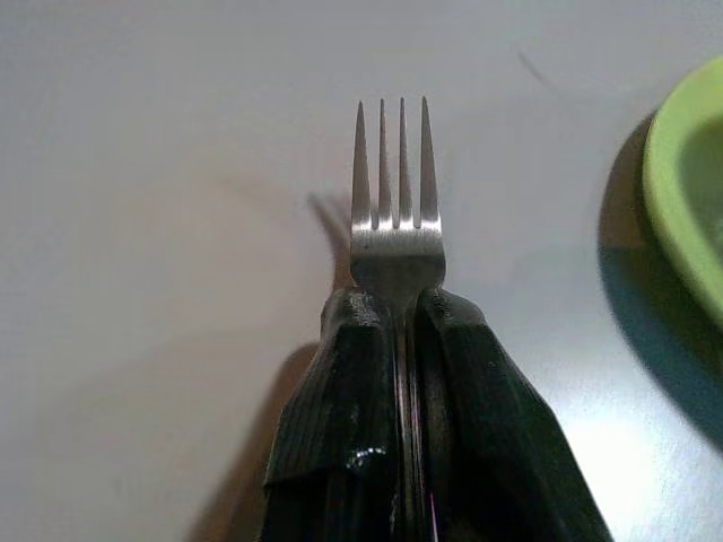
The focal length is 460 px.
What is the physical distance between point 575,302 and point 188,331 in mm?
101

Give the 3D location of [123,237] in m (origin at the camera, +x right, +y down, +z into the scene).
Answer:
(-0.070, -0.009, 0.133)

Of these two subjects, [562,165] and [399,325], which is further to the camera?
[562,165]

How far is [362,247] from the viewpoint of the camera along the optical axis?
117 mm

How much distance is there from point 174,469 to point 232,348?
29 millimetres

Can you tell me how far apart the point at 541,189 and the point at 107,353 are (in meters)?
0.129

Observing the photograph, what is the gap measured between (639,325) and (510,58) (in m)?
0.125

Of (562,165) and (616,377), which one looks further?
(562,165)

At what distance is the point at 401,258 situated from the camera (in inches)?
4.47

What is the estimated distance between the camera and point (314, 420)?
62mm

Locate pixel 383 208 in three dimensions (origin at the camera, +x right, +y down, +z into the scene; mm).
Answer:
(5, -16, 125)

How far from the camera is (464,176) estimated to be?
0.470 feet

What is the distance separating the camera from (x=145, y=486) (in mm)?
96

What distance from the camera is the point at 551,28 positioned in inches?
8.13

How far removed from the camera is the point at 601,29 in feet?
0.675

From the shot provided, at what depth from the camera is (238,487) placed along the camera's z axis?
97 millimetres

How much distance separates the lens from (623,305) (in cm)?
12.3

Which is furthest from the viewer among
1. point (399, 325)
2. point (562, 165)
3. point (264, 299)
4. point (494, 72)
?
point (494, 72)

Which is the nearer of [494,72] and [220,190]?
[220,190]

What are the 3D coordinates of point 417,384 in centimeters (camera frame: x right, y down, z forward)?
(0.9, 2.1, 8.3)

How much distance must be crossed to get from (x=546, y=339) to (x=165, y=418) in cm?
9.4

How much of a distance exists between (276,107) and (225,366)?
0.326 feet

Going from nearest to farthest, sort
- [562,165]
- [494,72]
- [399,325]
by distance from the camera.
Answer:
[399,325] → [562,165] → [494,72]
